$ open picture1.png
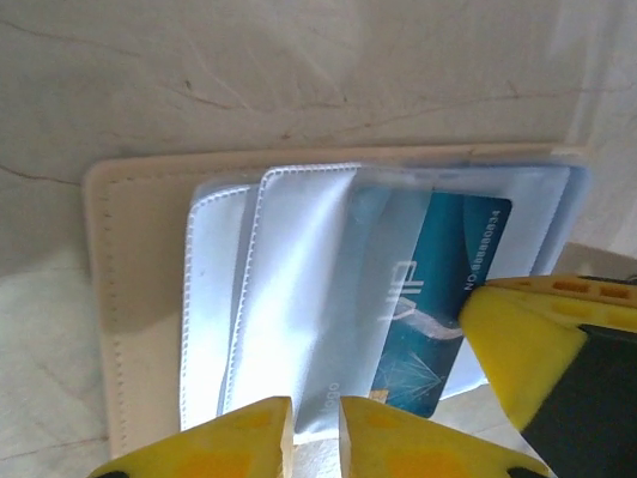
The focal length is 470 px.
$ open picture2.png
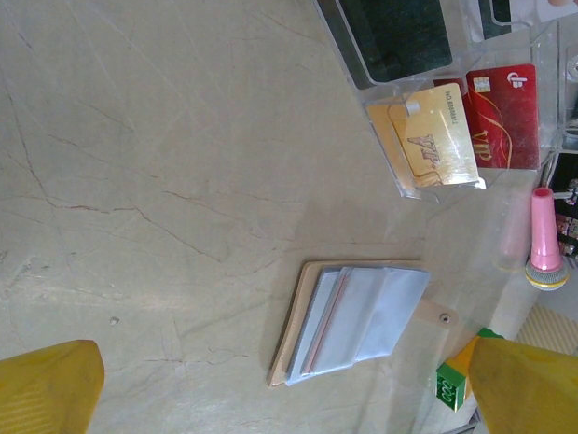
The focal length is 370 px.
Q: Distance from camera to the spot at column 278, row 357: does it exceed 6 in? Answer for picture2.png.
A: yes
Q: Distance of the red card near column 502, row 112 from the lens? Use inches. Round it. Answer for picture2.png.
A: ~9 in
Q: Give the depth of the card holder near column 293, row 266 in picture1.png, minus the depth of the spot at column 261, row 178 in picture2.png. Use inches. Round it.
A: -3 in
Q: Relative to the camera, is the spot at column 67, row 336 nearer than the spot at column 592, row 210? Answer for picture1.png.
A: yes
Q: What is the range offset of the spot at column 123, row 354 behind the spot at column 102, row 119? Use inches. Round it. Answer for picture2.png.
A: ~2 in
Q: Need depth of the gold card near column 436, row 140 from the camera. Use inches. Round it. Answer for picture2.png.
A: ~9 in
